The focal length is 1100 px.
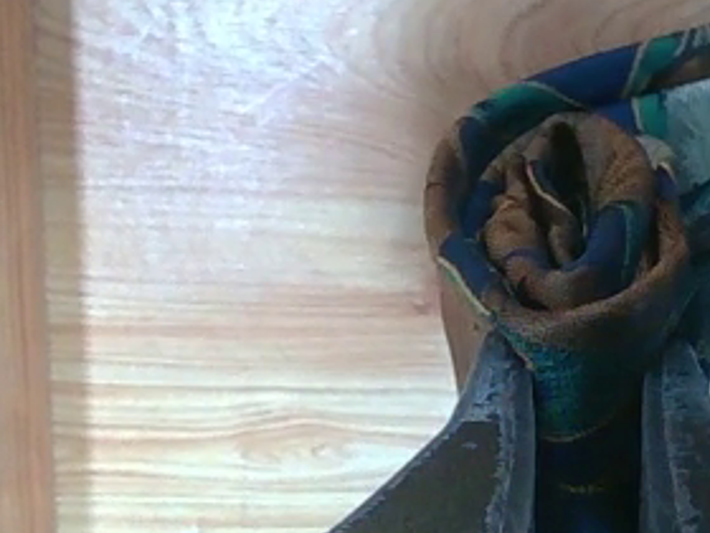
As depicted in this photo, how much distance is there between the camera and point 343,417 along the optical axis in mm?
224

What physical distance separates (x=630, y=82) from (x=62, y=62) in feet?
0.314

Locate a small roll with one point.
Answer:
[566,217]

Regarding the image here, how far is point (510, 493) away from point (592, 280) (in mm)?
45

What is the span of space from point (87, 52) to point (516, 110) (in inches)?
2.88

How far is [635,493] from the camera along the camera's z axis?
0.441ft

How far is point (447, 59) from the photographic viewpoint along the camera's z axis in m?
0.193

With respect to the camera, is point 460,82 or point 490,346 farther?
point 460,82

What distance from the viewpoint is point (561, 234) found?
0.494ft

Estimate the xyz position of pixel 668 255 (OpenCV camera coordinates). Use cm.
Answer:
(3.9, -0.1, 13.1)

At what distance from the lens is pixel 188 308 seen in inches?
8.50

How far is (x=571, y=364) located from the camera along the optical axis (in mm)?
125

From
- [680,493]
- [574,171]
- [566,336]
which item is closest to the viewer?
[680,493]

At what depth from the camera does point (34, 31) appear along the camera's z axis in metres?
0.195

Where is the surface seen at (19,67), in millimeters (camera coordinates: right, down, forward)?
(-52, -32, 190)

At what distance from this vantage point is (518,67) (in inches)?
7.57

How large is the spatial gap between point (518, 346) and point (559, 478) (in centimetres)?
1.7

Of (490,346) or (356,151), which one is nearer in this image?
(490,346)
